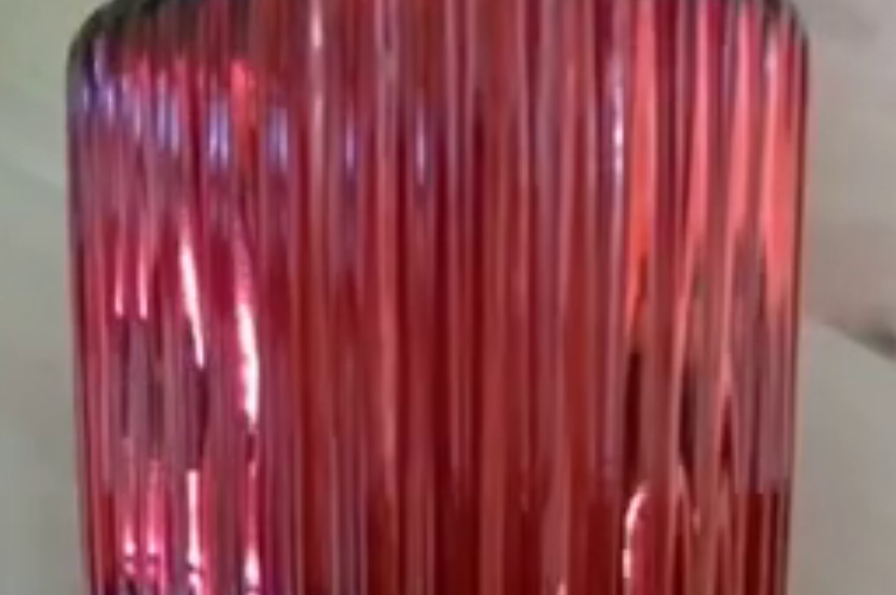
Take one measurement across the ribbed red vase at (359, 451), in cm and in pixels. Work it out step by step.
Physical size ≈ 4.7 cm
Opposite edges: (82, 451), (789, 451)
Size in the image = 789 − 82 = 707 px
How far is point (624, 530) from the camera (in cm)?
6.8
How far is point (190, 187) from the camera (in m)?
0.069
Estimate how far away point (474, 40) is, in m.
0.065
